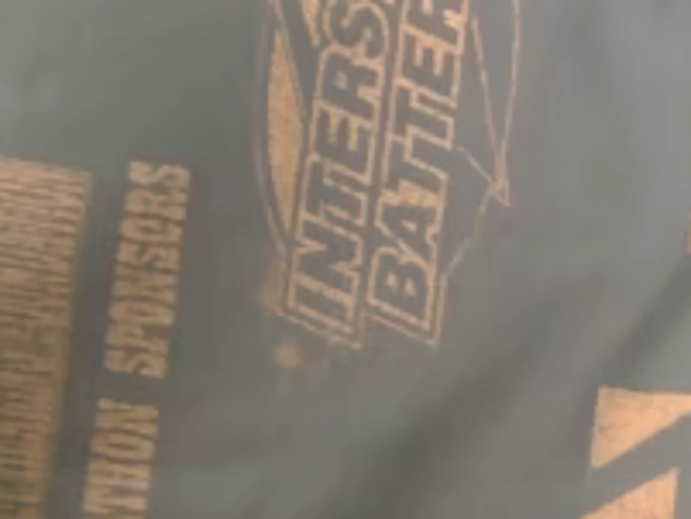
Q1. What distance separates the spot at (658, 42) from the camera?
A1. 0.237 meters

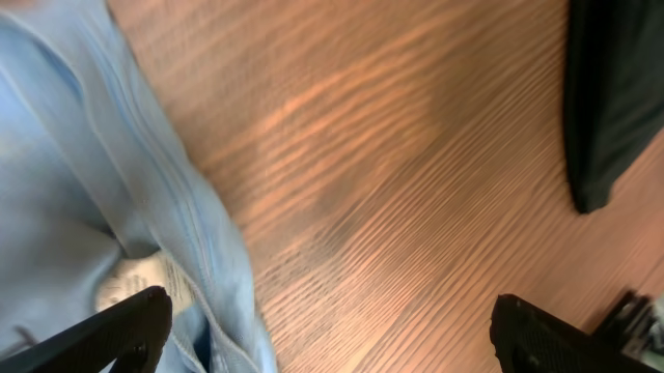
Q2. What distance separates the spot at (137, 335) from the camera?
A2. 0.080 meters

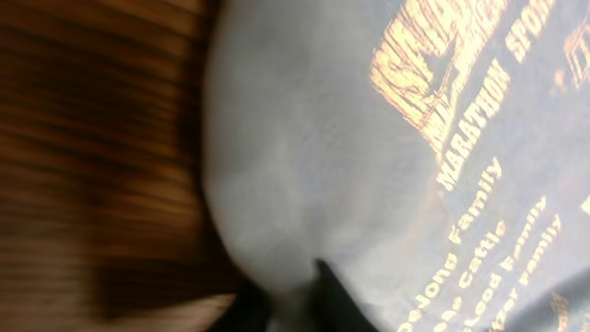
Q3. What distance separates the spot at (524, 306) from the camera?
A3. 0.156 meters

